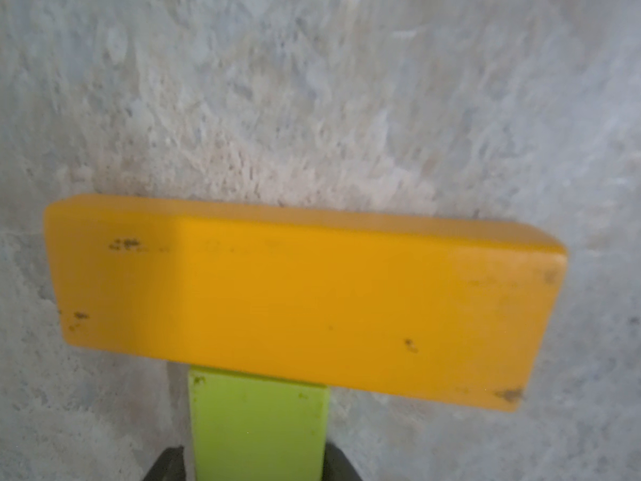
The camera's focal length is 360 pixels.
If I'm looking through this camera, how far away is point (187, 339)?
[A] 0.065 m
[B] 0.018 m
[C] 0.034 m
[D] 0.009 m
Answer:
[A] 0.065 m
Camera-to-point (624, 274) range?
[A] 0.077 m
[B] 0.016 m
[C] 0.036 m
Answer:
[A] 0.077 m
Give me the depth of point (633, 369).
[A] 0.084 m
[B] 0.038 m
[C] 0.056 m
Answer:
[A] 0.084 m
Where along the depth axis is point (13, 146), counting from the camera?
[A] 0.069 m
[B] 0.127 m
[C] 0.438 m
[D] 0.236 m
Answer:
[A] 0.069 m
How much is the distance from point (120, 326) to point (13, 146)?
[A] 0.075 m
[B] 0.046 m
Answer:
[B] 0.046 m
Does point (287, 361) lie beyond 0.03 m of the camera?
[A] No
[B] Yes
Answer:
[B] Yes
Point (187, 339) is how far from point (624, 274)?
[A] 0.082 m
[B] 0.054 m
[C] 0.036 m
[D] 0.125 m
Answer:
[A] 0.082 m
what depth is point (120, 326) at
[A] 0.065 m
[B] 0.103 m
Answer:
[A] 0.065 m
